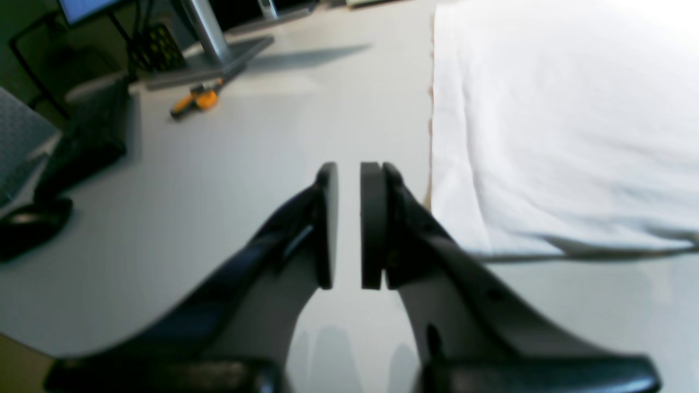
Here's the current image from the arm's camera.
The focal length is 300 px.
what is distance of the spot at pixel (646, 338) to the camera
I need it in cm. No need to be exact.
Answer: It's 14 cm away.
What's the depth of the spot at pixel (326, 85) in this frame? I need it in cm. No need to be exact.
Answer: Its depth is about 43 cm.
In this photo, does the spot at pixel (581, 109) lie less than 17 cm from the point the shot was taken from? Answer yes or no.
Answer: No
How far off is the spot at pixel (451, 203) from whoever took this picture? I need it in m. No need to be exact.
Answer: Estimated at 0.23 m.
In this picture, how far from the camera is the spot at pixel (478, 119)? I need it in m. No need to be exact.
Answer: Looks like 0.29 m.
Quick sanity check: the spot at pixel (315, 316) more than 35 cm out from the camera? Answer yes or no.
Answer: No
